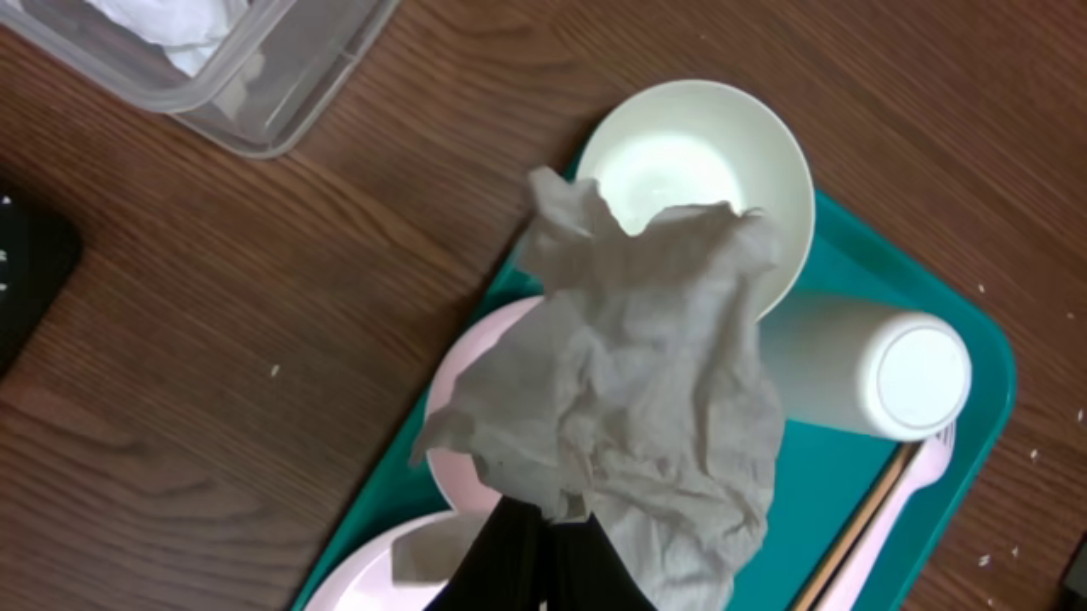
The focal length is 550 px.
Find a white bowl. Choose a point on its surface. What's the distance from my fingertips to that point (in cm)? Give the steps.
Where the fingertips would meet: at (540, 502), depth ≈ 9.5 cm
White bowl: at (692, 145), depth ≈ 25.4 cm
Ahead = object depth − fingertip depth = 25.4 − 9.5 = 15.9 cm
Right of the fingertips ≈ 6.8 cm
Down from the fingertips ≈ -10.9 cm
Total distance = √(ahead² + right² + down²) = √(15.9² + 6.8² + (-10.9)²) = 20.4 cm
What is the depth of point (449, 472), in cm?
24.6
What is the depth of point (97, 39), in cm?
19.1
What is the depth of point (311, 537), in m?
0.282
